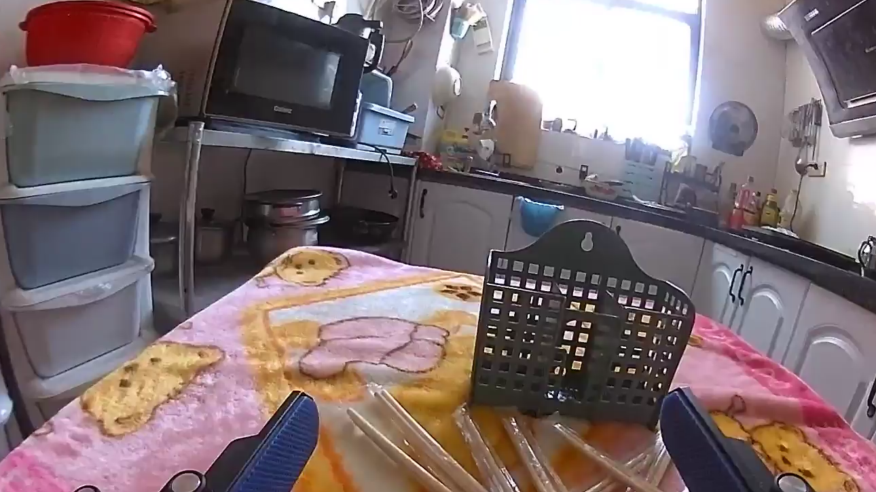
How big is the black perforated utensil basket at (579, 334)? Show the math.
True span ≈ 17.4 cm
Edge pixels: (572, 415), (600, 223)
Apparent span = √((600 - 572)² + (415 - 223)²) = 194 px
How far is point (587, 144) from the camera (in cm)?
211.9
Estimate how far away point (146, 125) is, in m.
0.518
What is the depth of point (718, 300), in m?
1.334
